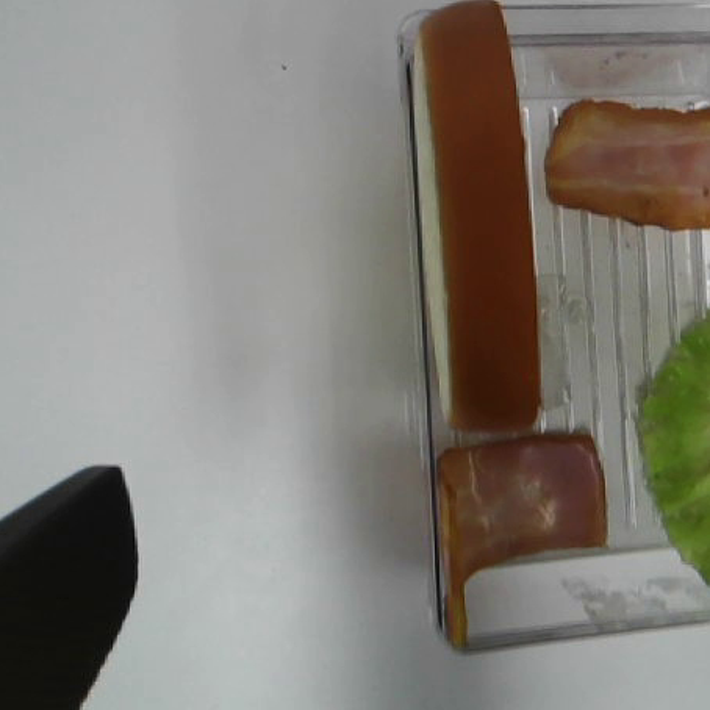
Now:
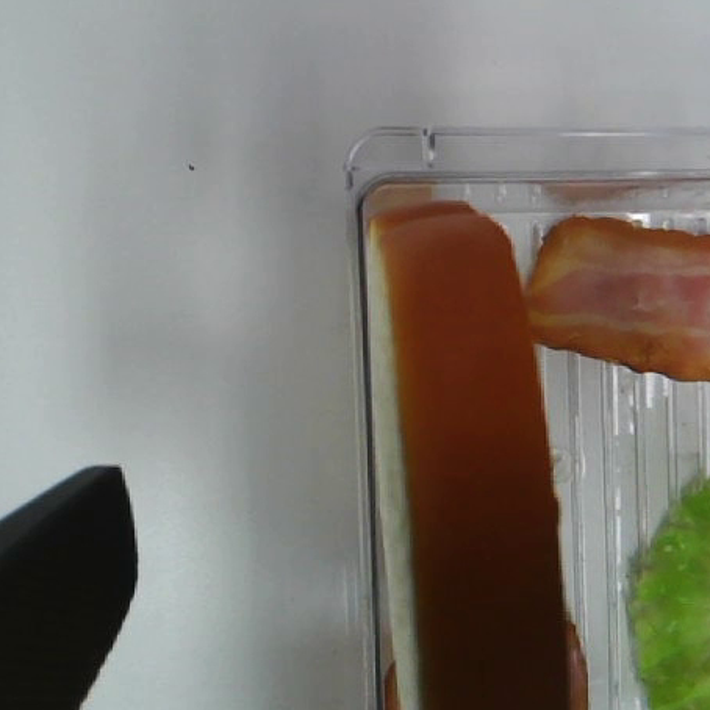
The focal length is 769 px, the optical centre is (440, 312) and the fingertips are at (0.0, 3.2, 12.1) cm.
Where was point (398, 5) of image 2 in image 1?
out of view
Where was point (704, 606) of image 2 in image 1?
[701, 422]
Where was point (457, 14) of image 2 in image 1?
out of view
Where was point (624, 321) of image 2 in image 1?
[626, 184]
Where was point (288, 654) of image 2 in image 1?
[362, 451]
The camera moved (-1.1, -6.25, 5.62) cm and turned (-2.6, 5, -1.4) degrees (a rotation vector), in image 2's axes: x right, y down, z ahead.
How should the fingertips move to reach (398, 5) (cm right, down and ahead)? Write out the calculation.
In image 1: out of view, so can't triangulate
Depth by eye ≈ 22.5 cm
Right of the camera = (x - centre x) × depth / focal length = (398 - 440) × 22.5 / 769 = -1.2 cm
Down from the camera = (y - centre y) × depth / focal length = (5 - 312) × 22.5 / 769 = -9.0 cm
Offset = (right, down, depth) - fingertips = (-1.2, -9.0, 22.5) - (0.0, 3.2, 12.1) = (-1.2, -12.2, 10.4) cm
If I closed now, would that point be between the fingertips? no
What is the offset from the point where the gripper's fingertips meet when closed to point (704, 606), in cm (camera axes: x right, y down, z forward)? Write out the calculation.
In image 1: (701, 422)
Lens distortion: small
With the camera's turn undone = (701, 422) rotated by (2.6, -5, 1.4) degrees = (625, 390)
Shift in y = 390 - 606 = -216 px
Pixels from centre = 390 - 312 = 78 px
Depth = (focal length × move down - pixels from centre × move ahead) / shift = (769 × (-6.25) - 78 × 5.62) / (-216) = (-4806.25 - 438.36) / (-216) = -5244.61 / (-216) = 24.3 cm
Right of the camera ≈ 8.2 cm
Down from the camera ≈ 9.2 cm
Offset = (right, down, depth) - fingertips = (8.2, 9.2, 24.3) - (0.0, 3.2, 12.1) = (8.2, 6.0, 12.2) cm
If I closed now, would that point be between the fingertips? no
